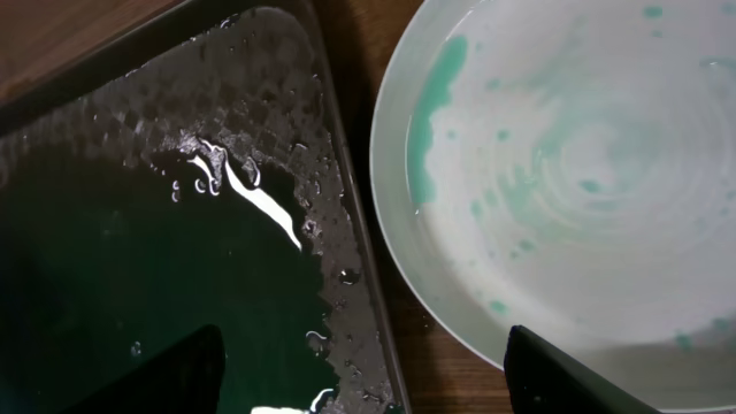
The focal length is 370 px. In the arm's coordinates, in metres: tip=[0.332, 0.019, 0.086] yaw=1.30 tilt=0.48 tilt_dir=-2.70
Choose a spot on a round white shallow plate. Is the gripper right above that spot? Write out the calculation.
Round white shallow plate: pixel (553, 142)
Spot straight below the gripper: (420, 271)
Offset right in the image ≈ 0.055 m
Offset up in the image ≈ 0.058 m
Image right, in the arm's axes = (cos(yaw), sin(yaw)) = (cos(1.30), sin(1.30)) = (0.267, 0.964)
Image up, in the arm's axes = (-sin(yaw), cos(yaw)) = (-0.964, 0.267)
Move = offset right × image right + offset up × image up = 0.055 × (0.267, 0.964) + 0.058 × (-0.964, 0.267) = (-0.041, 0.069) m
Target = tip + move = (0.332, 0.019) + (-0.041, 0.069) = (0.291, 0.088) m
Distance to move = √((-0.041)² + 0.069²) = 0.080 m
Lined up (within 0.02 m)? 0.080 ≥ 0.02, so no
